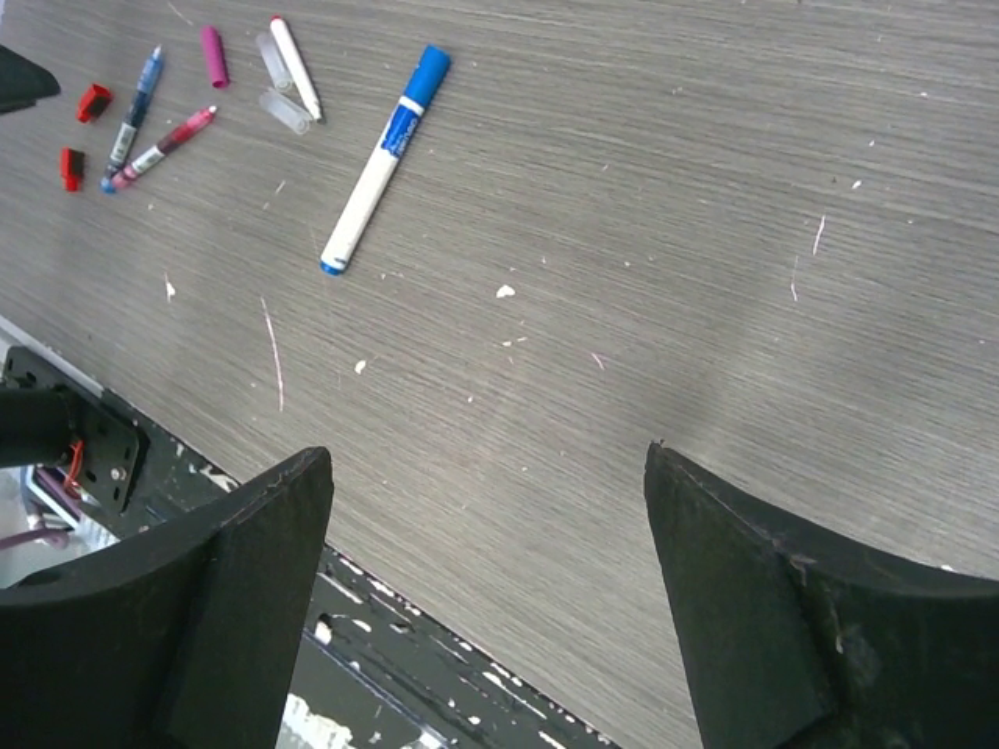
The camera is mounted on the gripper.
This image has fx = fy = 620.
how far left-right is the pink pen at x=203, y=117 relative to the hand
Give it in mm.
Left by 203 mm.
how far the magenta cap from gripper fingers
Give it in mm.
About 428 mm.
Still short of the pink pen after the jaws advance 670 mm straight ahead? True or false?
False.
